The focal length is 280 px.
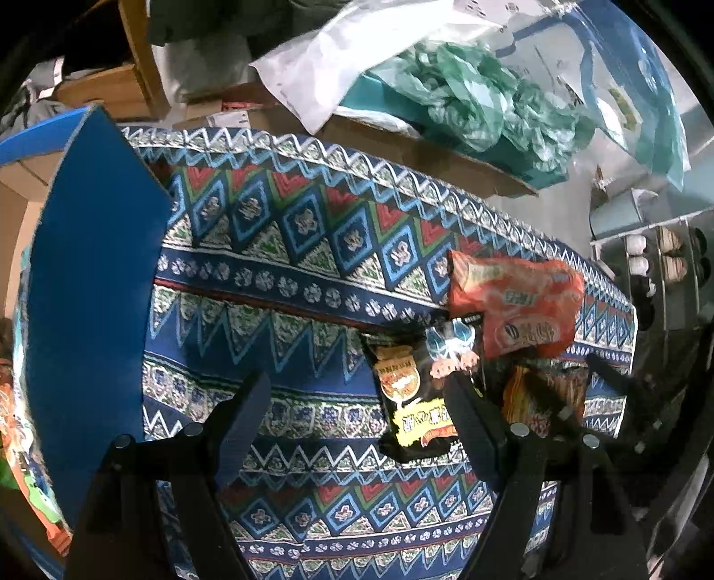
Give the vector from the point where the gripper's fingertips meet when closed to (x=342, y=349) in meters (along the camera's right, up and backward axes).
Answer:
(-0.009, 0.003, -0.044)

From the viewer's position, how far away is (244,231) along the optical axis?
0.151 metres

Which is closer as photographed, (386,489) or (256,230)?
(256,230)

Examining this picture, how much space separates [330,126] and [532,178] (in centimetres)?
29.6

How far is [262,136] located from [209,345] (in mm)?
139

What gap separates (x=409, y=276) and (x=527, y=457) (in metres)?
0.150

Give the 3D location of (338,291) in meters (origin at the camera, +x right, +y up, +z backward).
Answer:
(-0.011, 0.006, -0.174)

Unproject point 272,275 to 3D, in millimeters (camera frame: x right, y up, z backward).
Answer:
(-49, 15, -156)

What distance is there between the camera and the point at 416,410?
0.162 metres

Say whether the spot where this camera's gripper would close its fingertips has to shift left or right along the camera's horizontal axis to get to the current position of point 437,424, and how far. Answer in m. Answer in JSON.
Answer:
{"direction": "right", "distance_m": 0.055}

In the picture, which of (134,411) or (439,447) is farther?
(439,447)

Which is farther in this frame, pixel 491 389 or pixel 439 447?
pixel 491 389

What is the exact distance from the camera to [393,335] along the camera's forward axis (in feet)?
0.601

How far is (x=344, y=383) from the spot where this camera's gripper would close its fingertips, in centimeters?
4.9

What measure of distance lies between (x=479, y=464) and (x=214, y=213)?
0.621 feet

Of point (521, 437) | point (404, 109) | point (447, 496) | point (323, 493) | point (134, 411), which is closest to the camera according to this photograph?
point (521, 437)

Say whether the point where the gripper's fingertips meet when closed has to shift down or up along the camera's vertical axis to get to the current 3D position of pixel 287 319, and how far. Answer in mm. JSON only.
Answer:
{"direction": "up", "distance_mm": 23}

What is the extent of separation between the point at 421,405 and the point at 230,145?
218mm

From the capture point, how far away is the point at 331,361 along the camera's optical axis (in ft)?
0.563

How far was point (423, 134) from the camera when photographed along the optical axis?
0.266 m

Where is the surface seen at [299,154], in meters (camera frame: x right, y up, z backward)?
(-0.037, 0.097, -0.161)

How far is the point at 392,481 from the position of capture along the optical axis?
185mm

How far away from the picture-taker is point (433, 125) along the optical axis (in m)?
0.242

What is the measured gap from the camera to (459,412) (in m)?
0.090

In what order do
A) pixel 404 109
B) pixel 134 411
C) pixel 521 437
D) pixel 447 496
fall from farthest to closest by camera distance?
pixel 404 109
pixel 447 496
pixel 134 411
pixel 521 437

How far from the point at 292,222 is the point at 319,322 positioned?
0.064 metres

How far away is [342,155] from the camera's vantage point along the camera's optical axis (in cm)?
16.8
